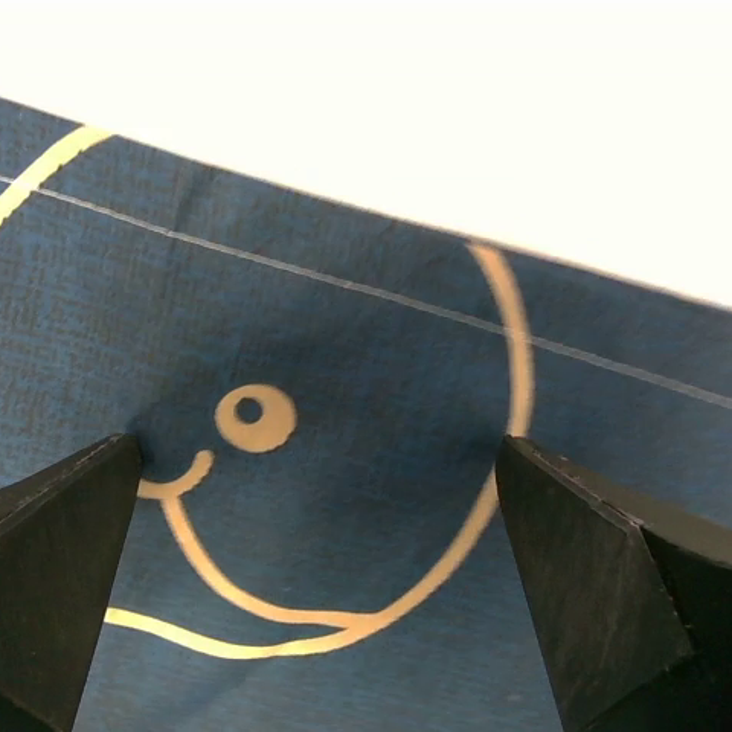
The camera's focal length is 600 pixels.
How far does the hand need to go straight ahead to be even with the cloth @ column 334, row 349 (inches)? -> 0.6
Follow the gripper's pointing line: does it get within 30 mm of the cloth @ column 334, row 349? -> Yes.
